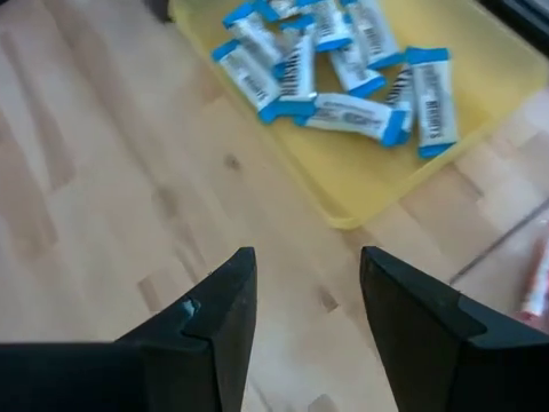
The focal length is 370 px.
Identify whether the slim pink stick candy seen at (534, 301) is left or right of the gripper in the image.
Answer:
right
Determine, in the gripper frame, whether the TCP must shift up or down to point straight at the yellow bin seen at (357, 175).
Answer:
down
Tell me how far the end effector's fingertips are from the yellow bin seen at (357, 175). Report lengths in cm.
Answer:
21.6 cm
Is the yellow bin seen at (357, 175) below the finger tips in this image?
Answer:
no
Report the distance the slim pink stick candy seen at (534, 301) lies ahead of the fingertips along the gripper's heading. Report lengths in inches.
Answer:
4.6 in
